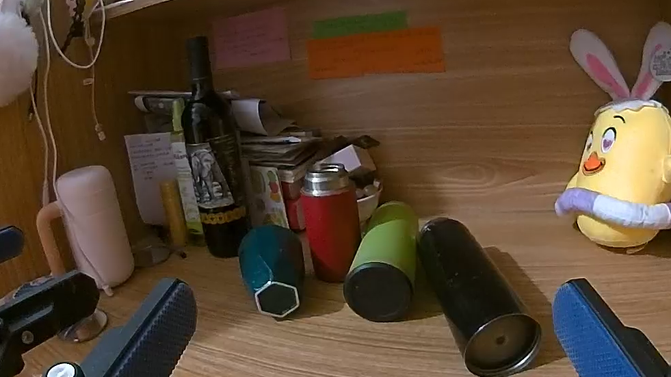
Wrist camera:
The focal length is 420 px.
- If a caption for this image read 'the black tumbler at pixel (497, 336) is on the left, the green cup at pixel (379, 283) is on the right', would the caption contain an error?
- yes
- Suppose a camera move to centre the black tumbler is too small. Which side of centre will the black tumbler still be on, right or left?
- right
